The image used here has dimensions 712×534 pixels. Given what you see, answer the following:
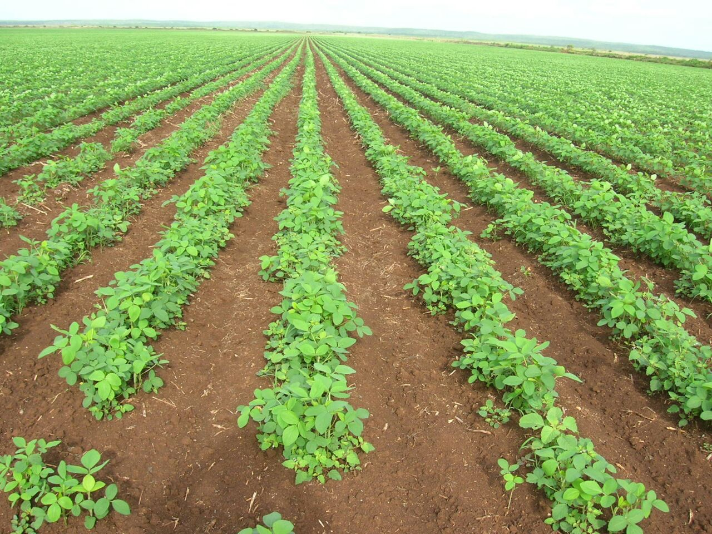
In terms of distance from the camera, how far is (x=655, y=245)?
524 centimetres

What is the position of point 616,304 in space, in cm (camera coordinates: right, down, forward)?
(240, 35, 372)

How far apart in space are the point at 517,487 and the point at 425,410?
83 centimetres

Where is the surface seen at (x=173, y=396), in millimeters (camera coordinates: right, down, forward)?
(-1479, 1055, 3270)

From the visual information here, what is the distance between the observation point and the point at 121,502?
7.32ft

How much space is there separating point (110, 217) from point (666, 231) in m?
7.25

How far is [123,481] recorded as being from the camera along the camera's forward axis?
2604mm

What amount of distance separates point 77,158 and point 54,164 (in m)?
0.81

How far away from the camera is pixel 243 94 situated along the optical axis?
1520 cm

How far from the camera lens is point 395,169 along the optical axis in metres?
7.84

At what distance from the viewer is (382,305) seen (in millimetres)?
4590

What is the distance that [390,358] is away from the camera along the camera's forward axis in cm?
379

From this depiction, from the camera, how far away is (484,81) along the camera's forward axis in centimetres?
2178

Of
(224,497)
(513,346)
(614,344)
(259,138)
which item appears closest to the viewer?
(224,497)

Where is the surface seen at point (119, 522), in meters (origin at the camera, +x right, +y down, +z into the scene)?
(-1.40, 1.51, 2.38)

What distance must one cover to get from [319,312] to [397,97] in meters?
16.4

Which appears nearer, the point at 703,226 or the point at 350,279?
the point at 350,279

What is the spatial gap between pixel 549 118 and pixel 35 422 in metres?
13.9

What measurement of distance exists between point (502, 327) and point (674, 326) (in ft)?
4.81

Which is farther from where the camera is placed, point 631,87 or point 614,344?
point 631,87

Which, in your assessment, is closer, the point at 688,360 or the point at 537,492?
the point at 537,492

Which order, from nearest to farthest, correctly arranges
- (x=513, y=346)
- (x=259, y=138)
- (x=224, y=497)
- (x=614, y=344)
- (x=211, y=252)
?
(x=224, y=497), (x=513, y=346), (x=614, y=344), (x=211, y=252), (x=259, y=138)

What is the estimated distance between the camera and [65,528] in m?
2.33
